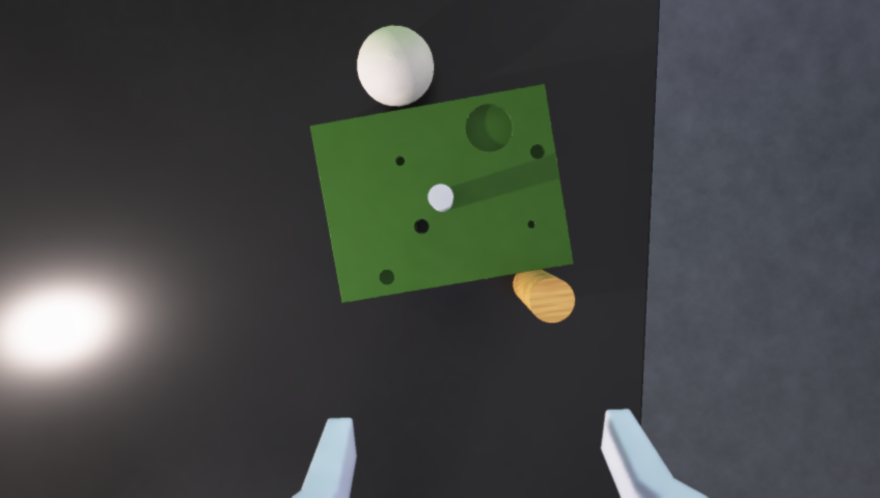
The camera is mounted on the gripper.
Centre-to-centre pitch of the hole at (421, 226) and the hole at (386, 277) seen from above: 1.8 inches
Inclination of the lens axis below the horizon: 87 degrees
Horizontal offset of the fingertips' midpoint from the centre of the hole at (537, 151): 4.8 inches
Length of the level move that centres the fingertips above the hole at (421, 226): 2.4 inches
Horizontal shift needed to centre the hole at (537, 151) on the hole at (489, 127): 1.6 inches
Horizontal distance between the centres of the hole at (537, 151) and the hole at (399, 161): 4.0 inches
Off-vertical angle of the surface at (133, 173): 90 degrees
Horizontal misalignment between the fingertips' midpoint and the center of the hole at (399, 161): 4.4 inches
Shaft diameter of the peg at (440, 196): 0.6 inches
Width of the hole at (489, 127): 1.4 inches
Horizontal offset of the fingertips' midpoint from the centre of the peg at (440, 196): 2.9 inches
